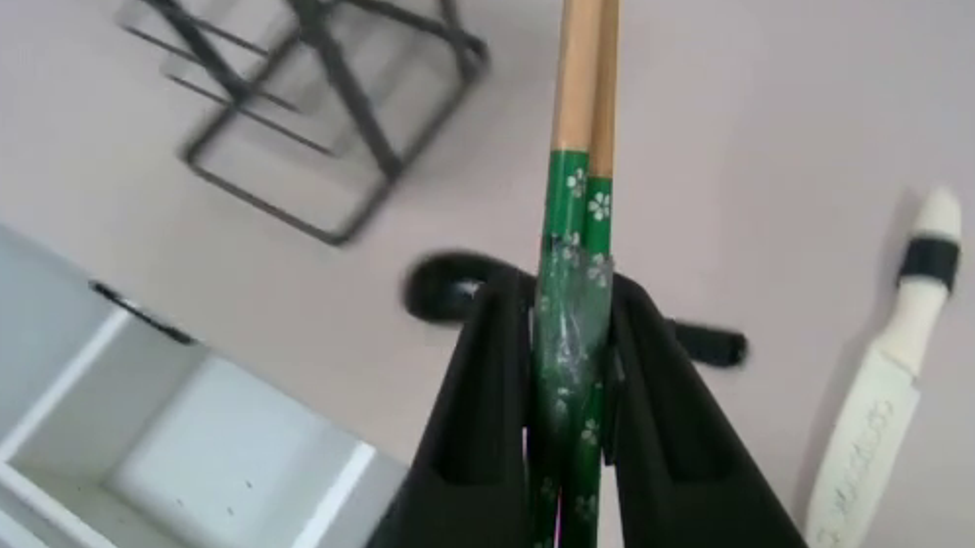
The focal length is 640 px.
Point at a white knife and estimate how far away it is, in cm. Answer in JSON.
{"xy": [874, 421], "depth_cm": 27.6}
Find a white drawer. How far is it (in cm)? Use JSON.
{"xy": [169, 486], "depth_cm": 71.0}
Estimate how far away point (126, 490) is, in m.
0.71
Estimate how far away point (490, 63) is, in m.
0.39
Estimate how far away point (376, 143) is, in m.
0.32
